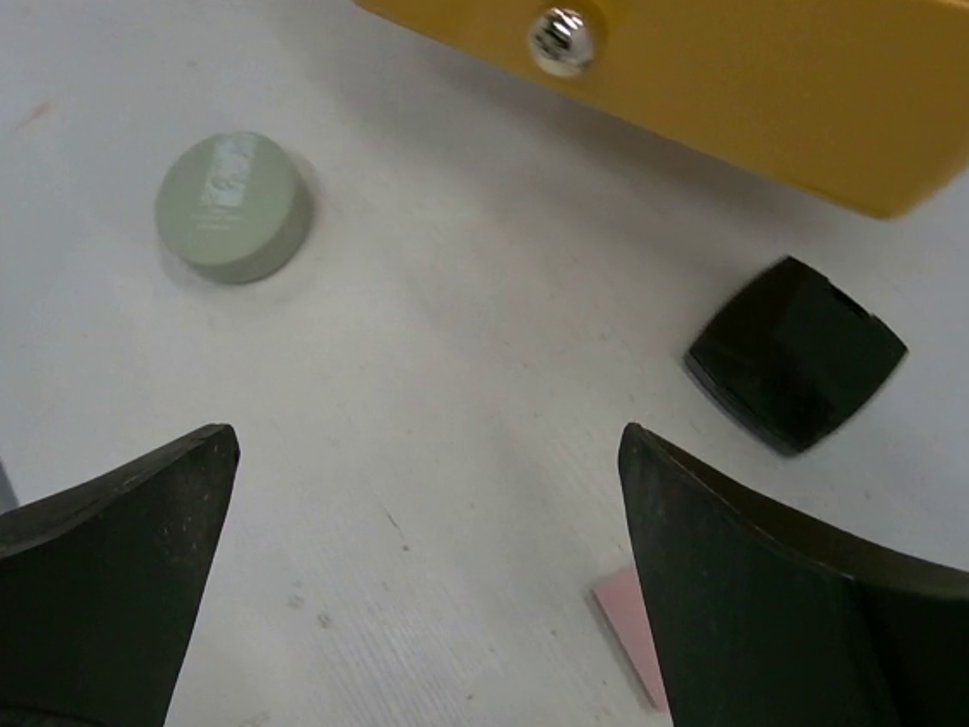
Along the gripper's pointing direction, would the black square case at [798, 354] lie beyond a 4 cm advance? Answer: Yes.
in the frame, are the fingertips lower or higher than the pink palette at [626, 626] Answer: In the frame, the fingertips appear higher than the pink palette at [626, 626].
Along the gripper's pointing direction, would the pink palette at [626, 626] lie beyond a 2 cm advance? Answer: No.
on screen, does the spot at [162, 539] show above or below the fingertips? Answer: The spot at [162, 539] appears below the fingertips in the frame.
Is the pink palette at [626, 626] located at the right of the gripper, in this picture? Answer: Yes.
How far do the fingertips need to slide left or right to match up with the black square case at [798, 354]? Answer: 0.146 m right to line up with the black square case at [798, 354].
